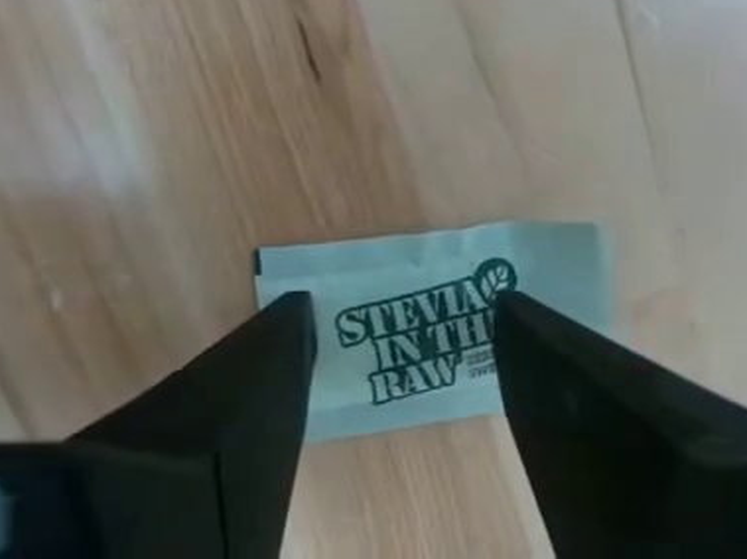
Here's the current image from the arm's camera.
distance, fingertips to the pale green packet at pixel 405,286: 12 millimetres
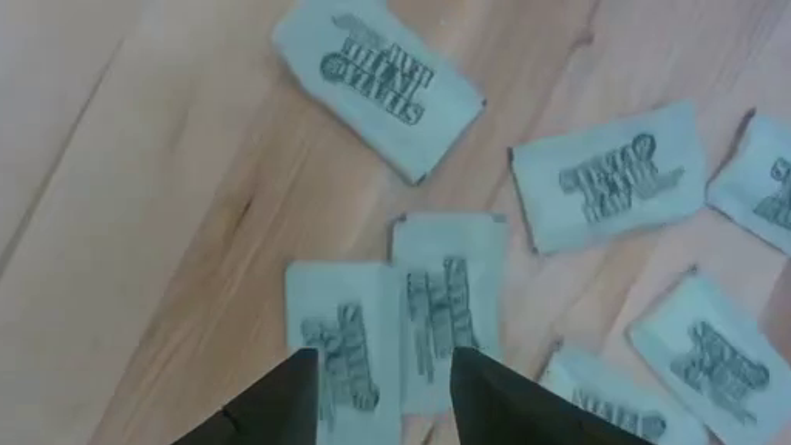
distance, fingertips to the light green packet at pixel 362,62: 92 millimetres
